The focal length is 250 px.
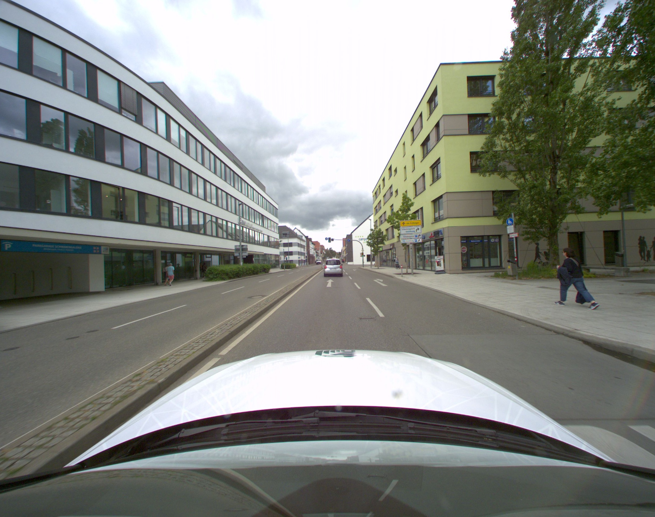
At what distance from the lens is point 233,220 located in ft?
110

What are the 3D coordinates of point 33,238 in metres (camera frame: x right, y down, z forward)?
(-12.83, -0.80, 10.54)

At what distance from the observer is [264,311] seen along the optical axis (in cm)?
713

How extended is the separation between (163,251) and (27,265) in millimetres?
7691

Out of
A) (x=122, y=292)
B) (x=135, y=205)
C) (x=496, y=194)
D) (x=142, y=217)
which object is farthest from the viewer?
(x=135, y=205)

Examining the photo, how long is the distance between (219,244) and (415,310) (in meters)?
27.2

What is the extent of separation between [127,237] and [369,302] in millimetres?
17792

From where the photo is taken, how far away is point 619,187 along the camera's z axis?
766cm

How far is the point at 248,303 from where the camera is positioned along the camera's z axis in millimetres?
8864

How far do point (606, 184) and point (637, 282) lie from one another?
7.23m

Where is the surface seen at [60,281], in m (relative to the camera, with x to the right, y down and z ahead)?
(-16.80, 1.51, 15.16)

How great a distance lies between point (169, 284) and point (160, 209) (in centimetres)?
676

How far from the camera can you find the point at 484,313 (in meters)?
6.73

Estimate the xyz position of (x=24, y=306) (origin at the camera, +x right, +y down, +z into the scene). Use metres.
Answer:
(-12.91, 2.03, 10.28)

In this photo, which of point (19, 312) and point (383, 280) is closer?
point (19, 312)

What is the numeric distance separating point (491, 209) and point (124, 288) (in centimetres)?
2699

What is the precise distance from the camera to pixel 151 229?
18697mm

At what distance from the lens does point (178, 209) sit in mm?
23444

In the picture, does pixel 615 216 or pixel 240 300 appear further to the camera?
pixel 615 216

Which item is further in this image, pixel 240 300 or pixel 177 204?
pixel 177 204

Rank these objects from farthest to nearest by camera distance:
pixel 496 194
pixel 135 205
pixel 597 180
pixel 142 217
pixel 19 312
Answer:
pixel 135 205 > pixel 142 217 > pixel 496 194 > pixel 19 312 > pixel 597 180

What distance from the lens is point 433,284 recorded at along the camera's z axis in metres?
13.8

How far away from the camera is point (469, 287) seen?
11806mm
